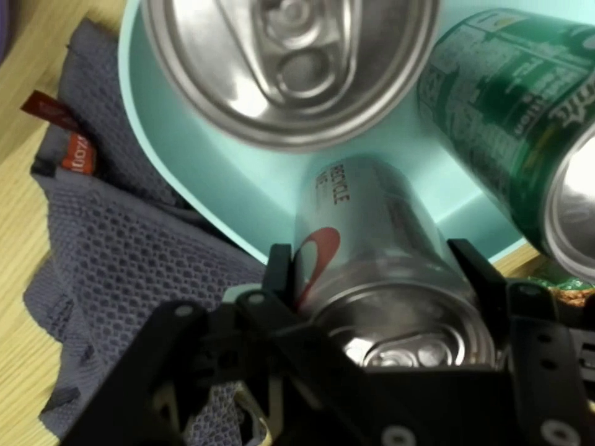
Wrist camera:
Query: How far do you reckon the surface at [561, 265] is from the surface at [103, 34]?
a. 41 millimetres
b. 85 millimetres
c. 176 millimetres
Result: c
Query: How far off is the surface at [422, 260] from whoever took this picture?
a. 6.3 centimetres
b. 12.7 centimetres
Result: b
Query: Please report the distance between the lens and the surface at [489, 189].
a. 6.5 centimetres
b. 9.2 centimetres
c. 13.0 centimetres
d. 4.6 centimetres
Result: c
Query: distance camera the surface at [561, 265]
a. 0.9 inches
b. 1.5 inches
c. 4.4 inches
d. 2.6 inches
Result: c
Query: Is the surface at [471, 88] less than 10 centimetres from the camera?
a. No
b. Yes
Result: a
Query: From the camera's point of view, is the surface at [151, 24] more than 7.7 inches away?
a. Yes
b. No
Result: b
